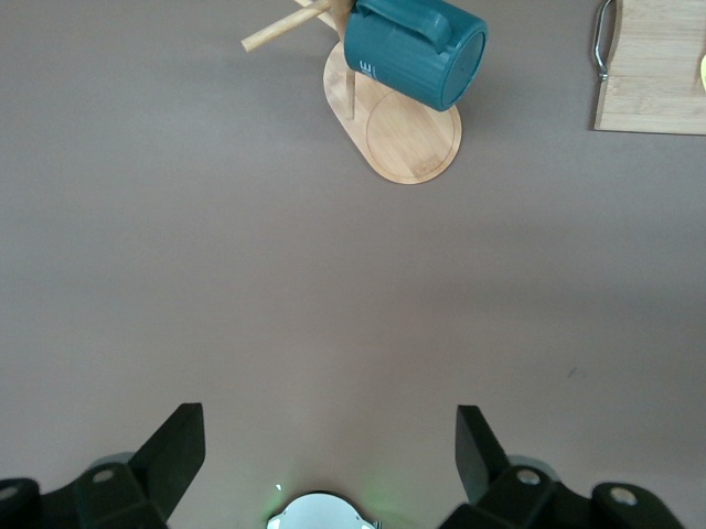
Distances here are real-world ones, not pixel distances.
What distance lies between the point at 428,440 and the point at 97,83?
0.735m

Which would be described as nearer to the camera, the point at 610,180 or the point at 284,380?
the point at 610,180

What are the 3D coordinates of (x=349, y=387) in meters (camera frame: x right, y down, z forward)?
(-0.012, 0.190, 0.686)

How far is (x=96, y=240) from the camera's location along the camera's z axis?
0.650m

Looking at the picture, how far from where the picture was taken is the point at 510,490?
10.0 cm

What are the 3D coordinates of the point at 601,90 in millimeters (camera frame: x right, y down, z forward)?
(322, -234, 556)

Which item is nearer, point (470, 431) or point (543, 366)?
point (470, 431)

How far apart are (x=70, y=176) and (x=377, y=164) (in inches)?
17.96

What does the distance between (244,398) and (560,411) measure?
0.511 metres

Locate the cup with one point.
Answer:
[414,50]

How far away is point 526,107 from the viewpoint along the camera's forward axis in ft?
1.891

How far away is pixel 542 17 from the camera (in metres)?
0.550

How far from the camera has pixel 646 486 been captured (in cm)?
70.0

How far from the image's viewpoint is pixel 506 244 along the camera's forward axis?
620 millimetres

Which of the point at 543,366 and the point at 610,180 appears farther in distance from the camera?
the point at 543,366

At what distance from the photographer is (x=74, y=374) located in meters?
0.705

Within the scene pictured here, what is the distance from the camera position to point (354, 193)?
0.614 metres

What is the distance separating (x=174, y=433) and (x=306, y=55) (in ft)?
1.840
